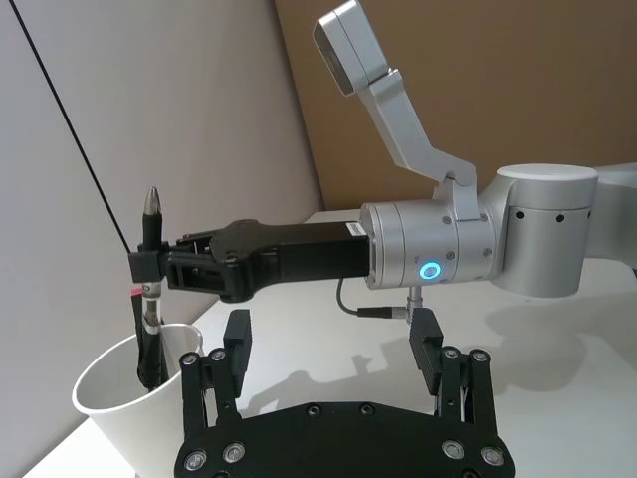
The picture puts the pen at (150,289) at a depth of 247 mm.
The depth of the cup at (110,398) is 282 mm.
The picture puts the spot at (215,145) at a depth of 594 mm.
Along the camera's viewing axis, the spot at (583,156) is 616 mm out.
Depth-wise, the spot at (272,131) exceeds the spot at (104,269) by 290 mm.
For the spot at (589,388) versus the spot at (454,201), closer to the camera is the spot at (454,201).
From where the picture was taken, the spot at (598,294) is about 416 mm away.
